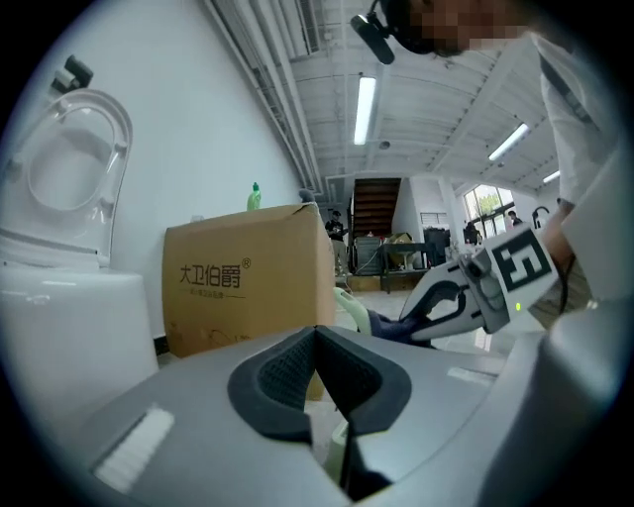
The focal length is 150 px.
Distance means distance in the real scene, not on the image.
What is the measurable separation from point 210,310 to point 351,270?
3282mm

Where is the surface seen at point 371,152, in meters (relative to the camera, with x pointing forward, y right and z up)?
(2.587, 1.093, 2.051)

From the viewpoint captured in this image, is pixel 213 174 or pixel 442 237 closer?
pixel 213 174

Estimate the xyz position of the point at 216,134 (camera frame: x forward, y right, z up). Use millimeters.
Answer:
(858, -800, 944)

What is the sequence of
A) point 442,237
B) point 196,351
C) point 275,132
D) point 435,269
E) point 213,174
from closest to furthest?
1. point 435,269
2. point 196,351
3. point 213,174
4. point 275,132
5. point 442,237

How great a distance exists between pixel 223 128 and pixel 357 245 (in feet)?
9.828

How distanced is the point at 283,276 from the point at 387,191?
171.88 inches

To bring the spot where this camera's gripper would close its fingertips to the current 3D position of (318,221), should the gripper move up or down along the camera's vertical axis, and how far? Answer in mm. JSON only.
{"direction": "up", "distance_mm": 156}

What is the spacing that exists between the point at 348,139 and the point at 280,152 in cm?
129.7

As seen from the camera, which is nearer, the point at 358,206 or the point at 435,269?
the point at 435,269

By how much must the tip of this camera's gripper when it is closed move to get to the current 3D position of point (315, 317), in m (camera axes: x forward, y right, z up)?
(0.316, -0.015, -0.139)

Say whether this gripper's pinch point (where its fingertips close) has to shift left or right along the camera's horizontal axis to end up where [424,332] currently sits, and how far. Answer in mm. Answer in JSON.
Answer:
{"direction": "right", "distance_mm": 126}

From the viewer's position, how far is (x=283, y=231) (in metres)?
0.460

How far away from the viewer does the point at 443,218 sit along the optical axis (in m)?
3.214

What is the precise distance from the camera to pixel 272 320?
1.427 ft

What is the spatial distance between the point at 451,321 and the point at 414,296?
0.059 m

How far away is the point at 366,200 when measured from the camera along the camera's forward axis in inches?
161.40

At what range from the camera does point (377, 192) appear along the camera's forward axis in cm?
389.9

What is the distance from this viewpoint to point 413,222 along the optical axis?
324.2cm

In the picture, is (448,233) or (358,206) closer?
(448,233)

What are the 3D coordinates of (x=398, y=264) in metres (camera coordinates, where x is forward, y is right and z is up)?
(2.814, 1.641, -0.236)

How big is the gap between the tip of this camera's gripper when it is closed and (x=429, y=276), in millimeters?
166

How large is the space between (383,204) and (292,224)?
442.5 cm

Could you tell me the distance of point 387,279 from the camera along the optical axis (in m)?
2.697

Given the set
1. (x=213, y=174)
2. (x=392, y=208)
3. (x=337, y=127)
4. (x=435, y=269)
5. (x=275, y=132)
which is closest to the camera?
(x=435, y=269)

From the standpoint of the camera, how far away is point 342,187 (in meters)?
3.869

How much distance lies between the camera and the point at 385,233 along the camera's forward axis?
4693mm
